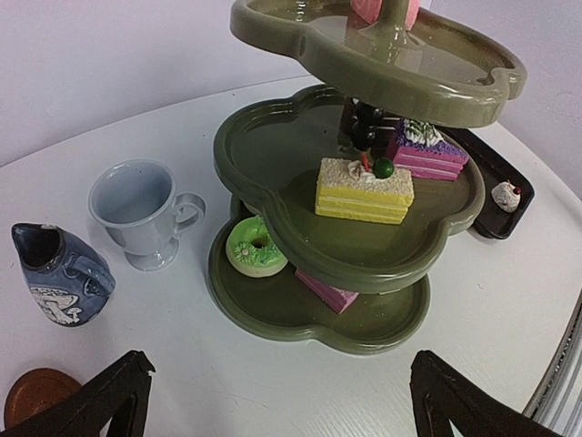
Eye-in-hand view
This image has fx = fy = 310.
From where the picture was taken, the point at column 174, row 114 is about 50.4 centimeters away.
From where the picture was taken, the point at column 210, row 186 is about 40.5 centimeters away.
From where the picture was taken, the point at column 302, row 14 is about 20.3 centimeters away.
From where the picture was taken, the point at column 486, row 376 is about 26.6 centimeters away.
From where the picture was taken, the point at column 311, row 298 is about 31.2 centimeters away.
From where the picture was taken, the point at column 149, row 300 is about 29.4 centimeters away.
